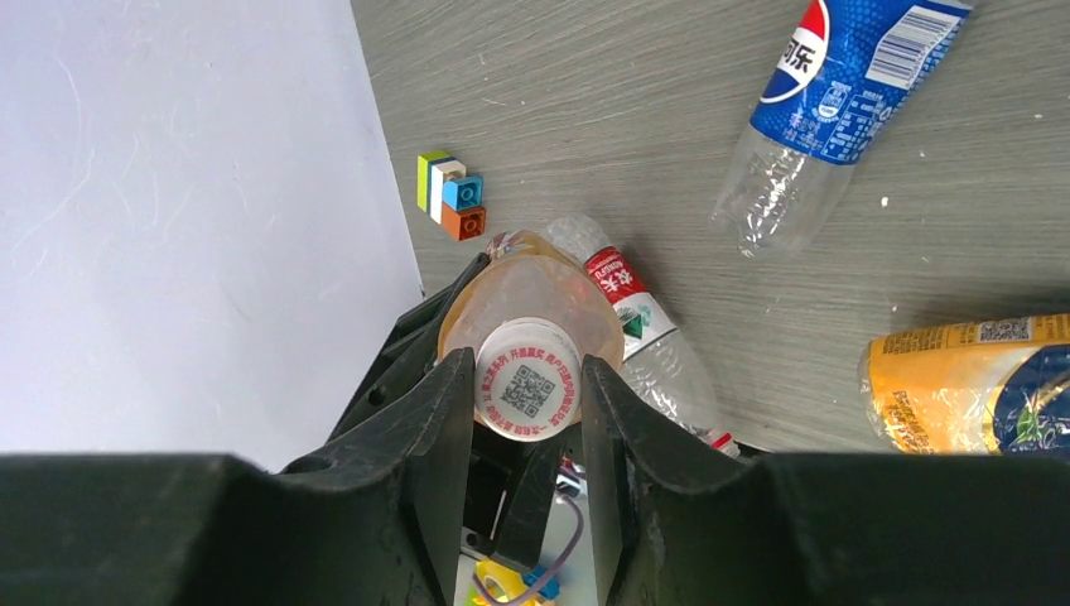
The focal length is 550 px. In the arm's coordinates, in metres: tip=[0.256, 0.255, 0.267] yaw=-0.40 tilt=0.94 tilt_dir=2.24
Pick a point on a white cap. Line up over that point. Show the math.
White cap: pixel (529, 352)
Where the gripper would land: (611, 328)
Gap right in the picture ≈ 0.009 m (measured parallel to the ground, though from here the point appears left of the landing spot)
Gap up in the picture ≈ 0.010 m (measured parallel to the ground, though from here the point appears below the landing spot)
Picture right, in the arm's axes = (cos(yaw), sin(yaw)) = (cos(-0.40), sin(-0.40)) = (0.921, -0.389)
Picture up, in the arm's axes = (-sin(yaw), cos(yaw)) = (0.389, 0.921)
Move = gap right × picture right + gap up × picture up = 0.009 × (0.921, -0.389) + 0.010 × (0.389, 0.921) = (0.012, 0.006) m
New position = tip + move = (0.256, 0.255) + (0.012, 0.006) = (0.268, 0.261) m
Length of the move = √(0.012² + 0.006²) = 0.013 m
Lined up already (within 0.02 m)? 0.013 < 0.02, so yes
